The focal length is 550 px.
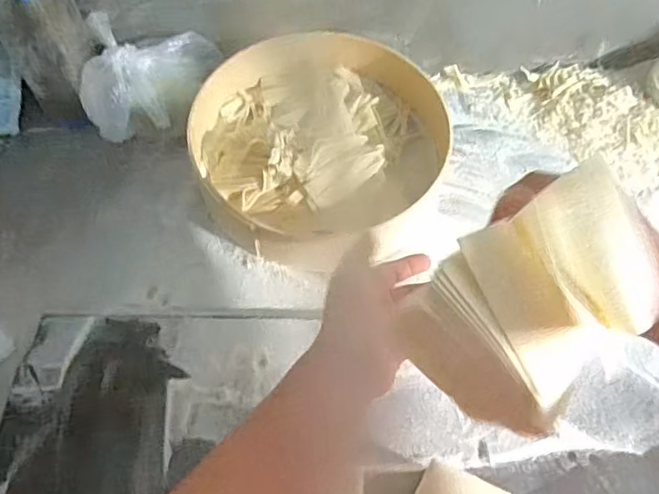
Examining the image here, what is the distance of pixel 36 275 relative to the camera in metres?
0.59

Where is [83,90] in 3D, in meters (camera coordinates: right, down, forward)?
(-0.283, -0.181, 0.647)

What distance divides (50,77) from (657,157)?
74.0 cm

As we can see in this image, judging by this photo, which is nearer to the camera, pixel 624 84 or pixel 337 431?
pixel 337 431

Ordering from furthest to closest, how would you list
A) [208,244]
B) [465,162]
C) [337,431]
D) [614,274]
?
1. [465,162]
2. [208,244]
3. [337,431]
4. [614,274]

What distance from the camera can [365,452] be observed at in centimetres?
49.1

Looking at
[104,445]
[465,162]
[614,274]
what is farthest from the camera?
[465,162]

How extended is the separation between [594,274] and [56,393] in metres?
0.47

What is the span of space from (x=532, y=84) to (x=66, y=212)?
61.2 centimetres

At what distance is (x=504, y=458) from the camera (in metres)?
0.50

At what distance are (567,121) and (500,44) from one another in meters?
0.14

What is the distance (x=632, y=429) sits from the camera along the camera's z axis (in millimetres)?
523

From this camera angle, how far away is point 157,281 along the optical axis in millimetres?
602

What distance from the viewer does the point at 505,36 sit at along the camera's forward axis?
72.2 cm

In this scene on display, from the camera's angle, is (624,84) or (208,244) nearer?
(208,244)

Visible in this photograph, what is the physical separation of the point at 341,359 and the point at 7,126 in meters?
0.56

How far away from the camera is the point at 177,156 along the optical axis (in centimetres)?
67.2

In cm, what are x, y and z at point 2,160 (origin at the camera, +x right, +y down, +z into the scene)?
(-39.5, -10.5, 68.0)

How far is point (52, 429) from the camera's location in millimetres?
495

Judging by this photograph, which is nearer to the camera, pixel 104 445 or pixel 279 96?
pixel 104 445

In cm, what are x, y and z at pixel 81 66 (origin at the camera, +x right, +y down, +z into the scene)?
(-28.6, -20.8, 64.8)

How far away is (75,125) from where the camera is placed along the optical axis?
0.70 m

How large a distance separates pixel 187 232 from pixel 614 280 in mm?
484
